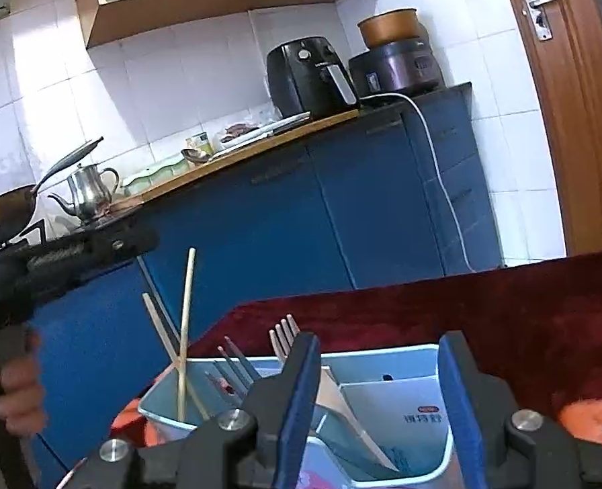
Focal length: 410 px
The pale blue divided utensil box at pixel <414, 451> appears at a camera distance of 22.5 cm.
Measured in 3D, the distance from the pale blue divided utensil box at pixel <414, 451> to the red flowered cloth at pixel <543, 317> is 19.1 cm.
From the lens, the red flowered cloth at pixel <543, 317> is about 32.3 cm away.
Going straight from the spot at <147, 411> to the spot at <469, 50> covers 148.9 cm.
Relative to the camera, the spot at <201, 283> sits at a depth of 84.2 cm.
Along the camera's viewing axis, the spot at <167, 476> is 7.2 cm out.
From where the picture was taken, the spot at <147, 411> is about 24.7 cm away.
